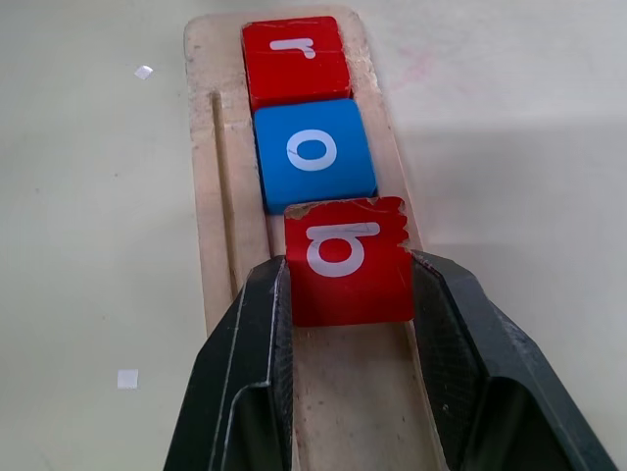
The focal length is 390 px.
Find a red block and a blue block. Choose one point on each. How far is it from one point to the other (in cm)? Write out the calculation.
Red block: pixel (349, 259), depth ≈ 9.2 cm
Blue block: pixel (312, 144), depth ≈ 10.9 cm
Difference in the image plane ≈ 3.2 cm
Depth difference = 10.9 − 9.2 = 1.7 cm
Total distance = √(difference in the image plane² + depth difference²) = √(3.2² + 1.7²) = 3.6 cm
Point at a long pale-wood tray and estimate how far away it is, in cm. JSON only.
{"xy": [362, 414], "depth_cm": 9.3}
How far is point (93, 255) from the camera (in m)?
0.107
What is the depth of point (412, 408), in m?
0.093
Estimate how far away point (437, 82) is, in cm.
12.8
